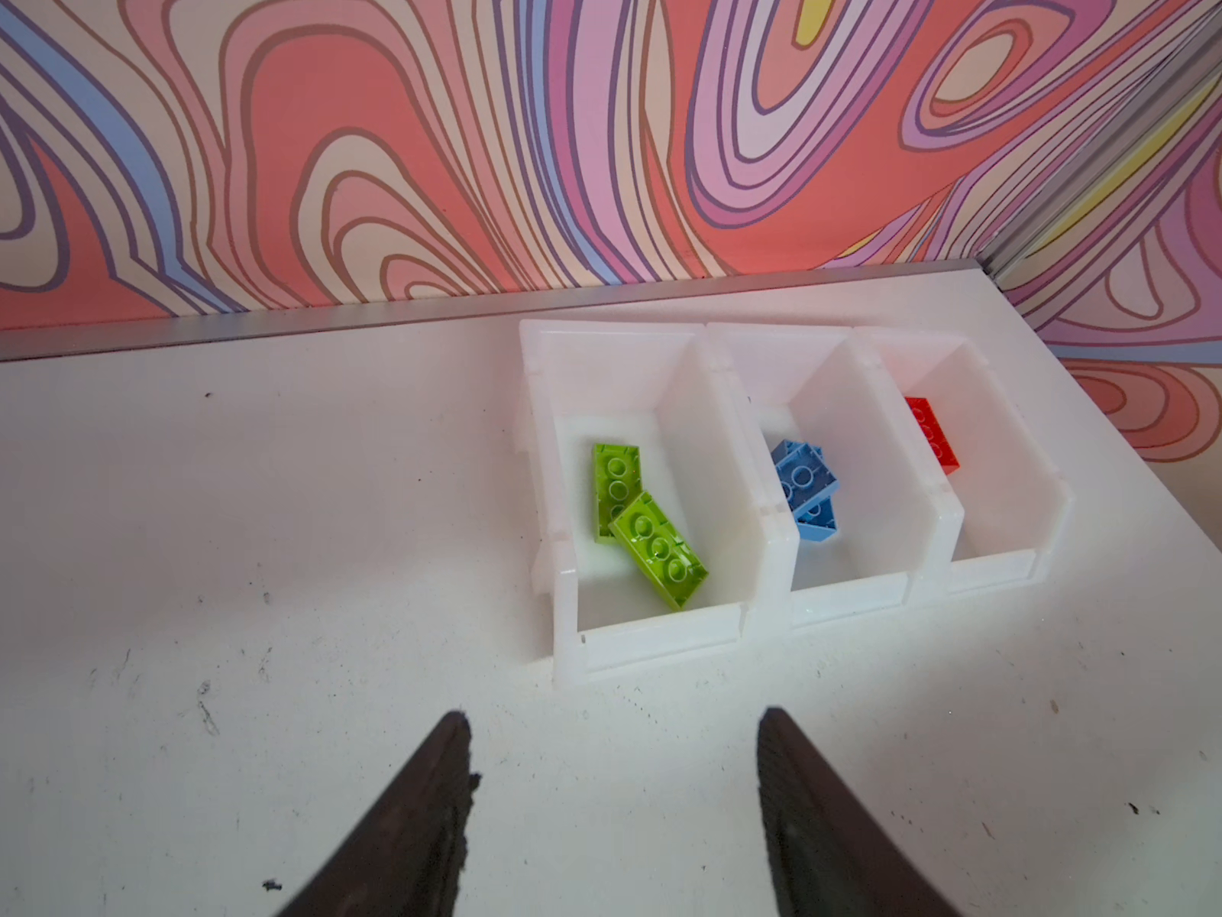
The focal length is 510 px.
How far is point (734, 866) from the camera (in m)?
0.26
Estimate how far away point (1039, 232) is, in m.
0.65
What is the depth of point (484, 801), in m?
0.25
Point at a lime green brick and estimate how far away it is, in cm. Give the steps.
Pixel: (648, 536)
Edge pixels: (626, 507), (693, 593)
Size in the image = sqrt((693 - 626)**2 + (593 - 507)**2) = 109 px
Real size ~ 6.4 cm
Distance from the camera = focal length * real size / size in the image = 510 * 6.4 / 109 = 29.9 cm
